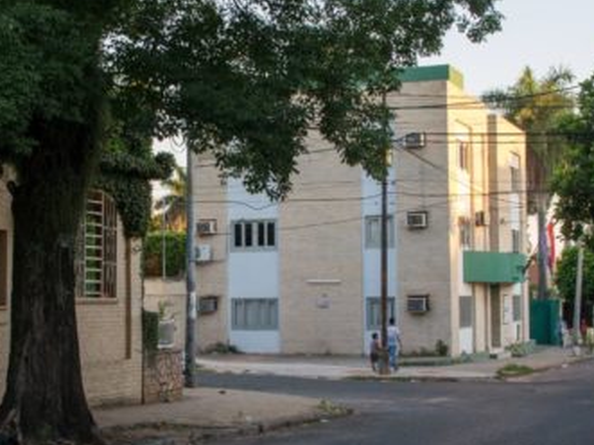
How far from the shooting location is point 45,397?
45.3ft

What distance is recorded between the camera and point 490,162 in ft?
165

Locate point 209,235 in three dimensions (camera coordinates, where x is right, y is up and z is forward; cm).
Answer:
(-346, -53, 4671)

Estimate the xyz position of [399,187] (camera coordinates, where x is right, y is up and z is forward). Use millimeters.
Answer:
(3771, 1293, 44278)

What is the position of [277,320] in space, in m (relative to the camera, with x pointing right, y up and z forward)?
(-0.76, -3.74, 45.61)

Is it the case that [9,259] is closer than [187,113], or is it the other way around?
[187,113]

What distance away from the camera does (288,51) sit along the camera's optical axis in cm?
1447

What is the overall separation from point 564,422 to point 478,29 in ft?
23.7

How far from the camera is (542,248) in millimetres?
52384

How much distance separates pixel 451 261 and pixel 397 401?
18430 mm

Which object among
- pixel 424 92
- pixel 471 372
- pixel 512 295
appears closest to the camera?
pixel 471 372

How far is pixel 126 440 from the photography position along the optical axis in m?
15.3

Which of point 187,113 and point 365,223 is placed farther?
point 365,223

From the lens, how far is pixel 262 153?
46.0 feet

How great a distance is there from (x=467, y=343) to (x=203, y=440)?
30.4 meters

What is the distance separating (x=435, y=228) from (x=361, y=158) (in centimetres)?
2899

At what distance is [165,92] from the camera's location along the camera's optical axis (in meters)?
14.0

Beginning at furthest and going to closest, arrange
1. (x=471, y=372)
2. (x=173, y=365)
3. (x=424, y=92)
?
(x=424, y=92) > (x=471, y=372) > (x=173, y=365)

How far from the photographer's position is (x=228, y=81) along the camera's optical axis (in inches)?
538

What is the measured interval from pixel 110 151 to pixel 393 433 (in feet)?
22.5

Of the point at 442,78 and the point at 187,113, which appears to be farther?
the point at 442,78

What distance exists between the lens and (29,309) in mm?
13885

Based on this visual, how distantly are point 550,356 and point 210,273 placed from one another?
14209 mm
